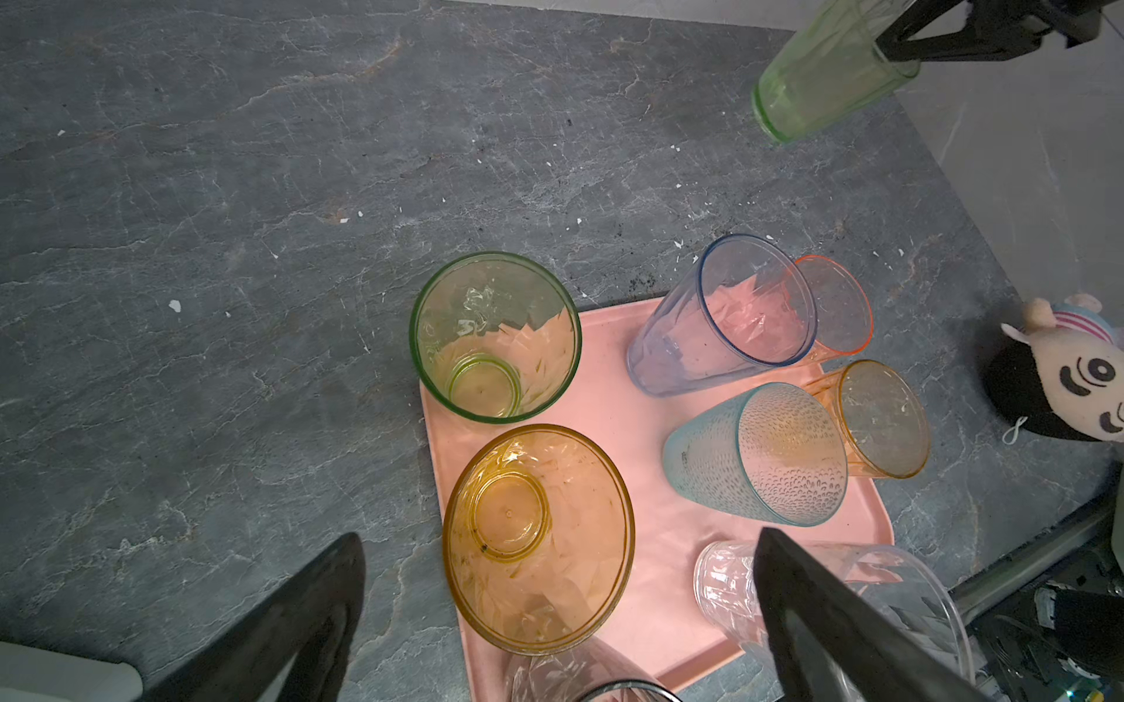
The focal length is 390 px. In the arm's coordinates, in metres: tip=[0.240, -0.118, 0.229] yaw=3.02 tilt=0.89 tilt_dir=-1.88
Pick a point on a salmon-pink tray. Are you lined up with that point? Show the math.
Salmon-pink tray: at (669, 642)
Spot straight below the gripper: (491, 528)
Gap right in the picture ≈ 0.137 m
Gap up in the picture ≈ -0.074 m
Picture right, in the arm's axes = (cos(yaw), sin(yaw)) = (cos(3.02), sin(3.02)) = (-0.993, 0.121)
Picture up, in the arm's axes = (-sin(yaw), cos(yaw)) = (-0.121, -0.993)
Move = gap right * picture right + gap up * picture up = 0.137 * (-0.993, 0.121) + (-0.074) * (-0.121, -0.993) = (-0.127, 0.090) m
New position = tip + move = (0.240, -0.118) + (-0.127, 0.090) = (0.113, -0.028) m
Distance to move = sqrt((-0.127)^2 + 0.090^2) = 0.156 m
Lined up (within 0.02 m)? 0.156 >= 0.02, so no
